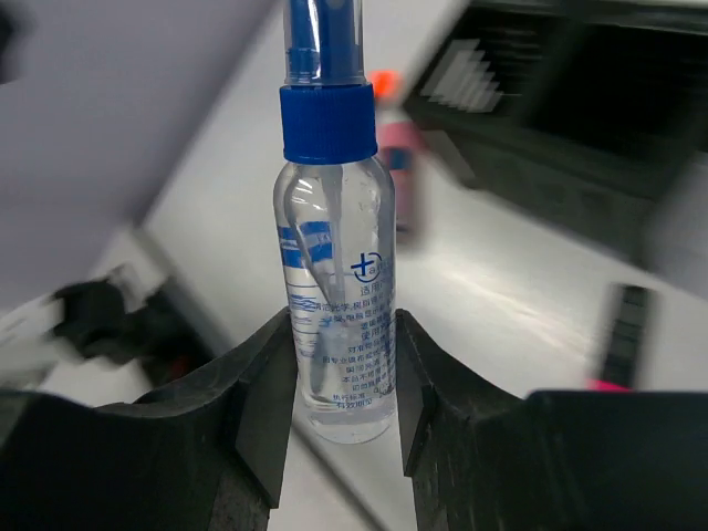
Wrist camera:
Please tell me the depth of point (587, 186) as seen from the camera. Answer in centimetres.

24.1 centimetres

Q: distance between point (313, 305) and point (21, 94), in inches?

27.6 inches

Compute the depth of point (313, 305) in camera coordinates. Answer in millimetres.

111 millimetres

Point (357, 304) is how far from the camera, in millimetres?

111 millimetres

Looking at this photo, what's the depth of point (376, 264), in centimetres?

10.9 centimetres

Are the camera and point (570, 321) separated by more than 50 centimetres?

no

